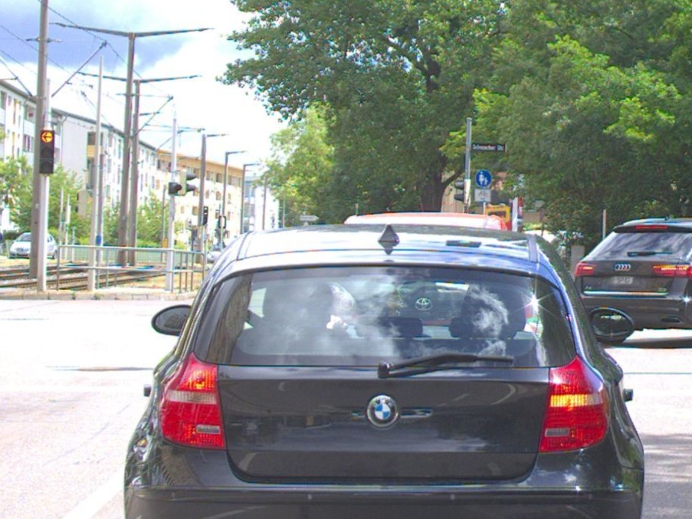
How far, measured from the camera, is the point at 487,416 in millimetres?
7887

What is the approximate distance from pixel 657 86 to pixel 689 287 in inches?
1237

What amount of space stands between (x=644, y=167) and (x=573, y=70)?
10.1 feet

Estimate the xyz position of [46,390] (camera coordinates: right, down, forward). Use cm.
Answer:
(-237, 103, 2101)

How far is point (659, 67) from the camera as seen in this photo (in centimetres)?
6004

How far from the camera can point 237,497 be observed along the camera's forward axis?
309 inches

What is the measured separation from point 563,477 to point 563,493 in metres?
0.09

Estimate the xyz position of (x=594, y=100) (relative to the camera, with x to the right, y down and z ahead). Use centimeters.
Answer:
(585, -371, 6175)

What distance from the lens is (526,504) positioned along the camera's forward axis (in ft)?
25.8

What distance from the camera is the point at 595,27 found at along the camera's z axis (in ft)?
223

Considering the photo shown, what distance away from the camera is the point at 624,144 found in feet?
207

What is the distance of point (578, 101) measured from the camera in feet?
211

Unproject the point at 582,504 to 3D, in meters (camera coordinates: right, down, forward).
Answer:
(0.71, 0.73, 7.91)

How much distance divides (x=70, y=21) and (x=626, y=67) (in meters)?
23.7

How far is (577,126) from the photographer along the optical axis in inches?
2581

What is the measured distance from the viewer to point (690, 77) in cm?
5970
